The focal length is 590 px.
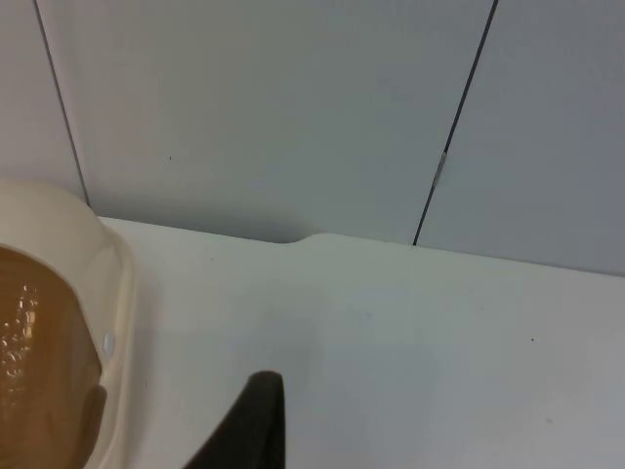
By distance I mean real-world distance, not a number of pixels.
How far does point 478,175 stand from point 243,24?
0.910ft

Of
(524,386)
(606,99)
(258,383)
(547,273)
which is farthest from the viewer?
(547,273)

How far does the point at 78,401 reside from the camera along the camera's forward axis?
0.39m

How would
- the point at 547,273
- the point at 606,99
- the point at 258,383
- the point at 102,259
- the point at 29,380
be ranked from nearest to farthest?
1. the point at 258,383
2. the point at 29,380
3. the point at 102,259
4. the point at 606,99
5. the point at 547,273

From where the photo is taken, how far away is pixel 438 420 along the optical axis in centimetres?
56.5

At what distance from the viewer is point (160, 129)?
62.6 centimetres

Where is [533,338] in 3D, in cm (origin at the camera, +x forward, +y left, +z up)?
(64.0, -23.7, -9.3)

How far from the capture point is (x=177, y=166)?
26.06 inches

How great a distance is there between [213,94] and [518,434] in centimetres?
43.6

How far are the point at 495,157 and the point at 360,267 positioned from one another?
190 mm

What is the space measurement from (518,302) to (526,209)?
0.11 m

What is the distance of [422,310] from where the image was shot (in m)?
0.65

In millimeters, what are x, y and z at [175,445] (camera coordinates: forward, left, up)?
(526, 120, -170)

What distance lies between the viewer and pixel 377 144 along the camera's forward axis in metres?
0.60

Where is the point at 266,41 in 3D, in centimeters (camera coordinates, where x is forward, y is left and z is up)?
(53.5, 4.1, 18.8)

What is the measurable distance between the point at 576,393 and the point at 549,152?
0.24 meters

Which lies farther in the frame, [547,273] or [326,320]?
[547,273]

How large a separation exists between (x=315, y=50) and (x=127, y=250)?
0.24 metres

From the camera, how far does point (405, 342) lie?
0.62m

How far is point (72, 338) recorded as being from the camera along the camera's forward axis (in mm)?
374

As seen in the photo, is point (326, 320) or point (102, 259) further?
point (326, 320)

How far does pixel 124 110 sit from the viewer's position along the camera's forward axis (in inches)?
24.15
